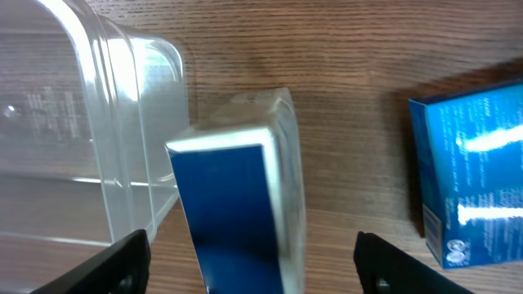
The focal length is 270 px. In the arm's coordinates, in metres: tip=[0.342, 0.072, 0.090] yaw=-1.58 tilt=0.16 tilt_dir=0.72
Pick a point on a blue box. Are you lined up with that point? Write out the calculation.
Blue box: at (467, 123)
Where the gripper would land: (258, 243)
Error right in the picture ≈ 0.104 m
Error up in the picture ≈ 0.031 m
Picture right, in the arm's axes = (cos(yaw), sin(yaw)) = (cos(-1.58), sin(-1.58)) = (-0.009, -1.000)
Picture up, in the arm's axes = (-sin(yaw), cos(yaw)) = (1.000, -0.009)
Move = error right × picture right + error up × picture up = 0.104 × (-0.009, -1.000) + 0.031 × (1.000, -0.009) = (0.030, -0.104) m
Target = tip + move = (0.342, 0.072) + (0.030, -0.104) = (0.372, -0.032) m
Length of the move = √(0.030² + (-0.104)²) = 0.108 m
Lined up (within 0.02 m)? 0.108 ≥ 0.02, so no
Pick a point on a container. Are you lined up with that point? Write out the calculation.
Container: at (66, 167)
Where the gripper would land: (258, 243)
Error right in the picture ≈ -0.172 m
Error up in the picture ≈ -0.022 m (measured parallel to the ground, though from here the point appears above the landing spot)
Picture right, in the arm's axes = (cos(yaw), sin(yaw)) = (cos(-1.58), sin(-1.58)) = (-0.009, -1.000)
Picture up, in the arm's axes = (-sin(yaw), cos(yaw)) = (1.000, -0.009)
Move = error right × picture right + error up × picture up = -0.172 × (-0.009, -1.000) + (-0.022) × (1.000, -0.009) = (-0.020, 0.172) m
Target = tip + move = (0.342, 0.072) + (-0.020, 0.172) = (0.322, 0.244) m
Length of the move = √((-0.020)² + 0.172²) = 0.173 m
Lined up (within 0.02 m)? 0.173 ≥ 0.02, so no
